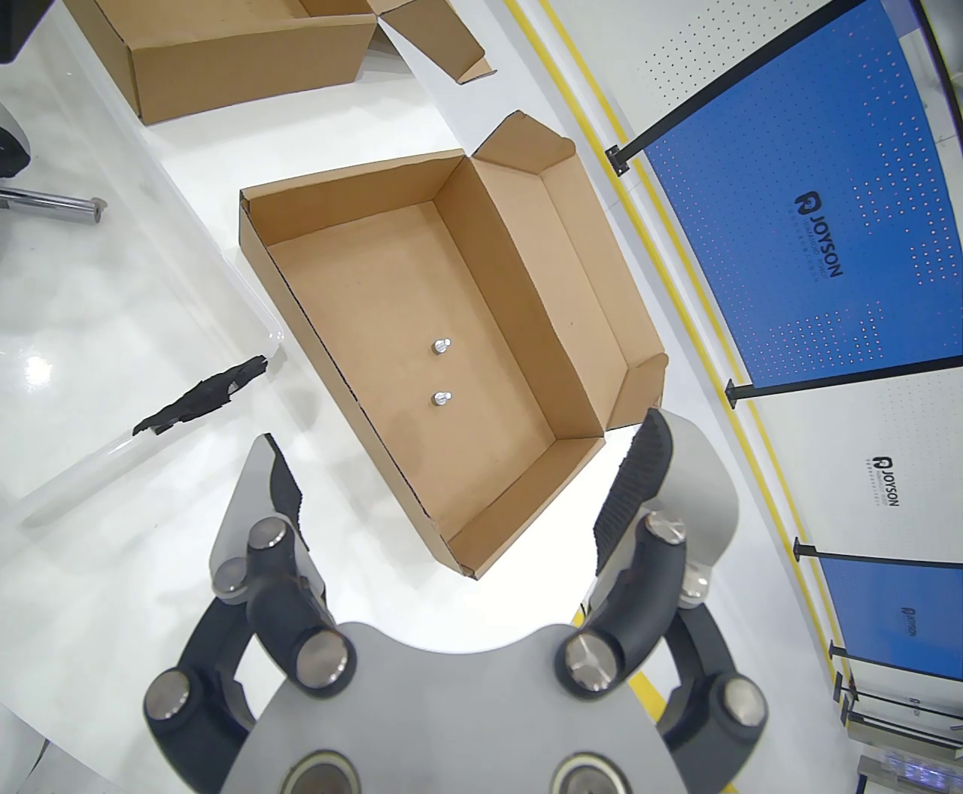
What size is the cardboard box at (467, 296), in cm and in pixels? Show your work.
Physical span ≈ 33.3 cm
Edges: (386, 161), (575, 474)
Apparent span = √((575 - 386)² + (474 - 161)²) = 366 px
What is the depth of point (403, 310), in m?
0.356
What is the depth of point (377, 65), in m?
0.383
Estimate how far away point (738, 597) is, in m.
1.884
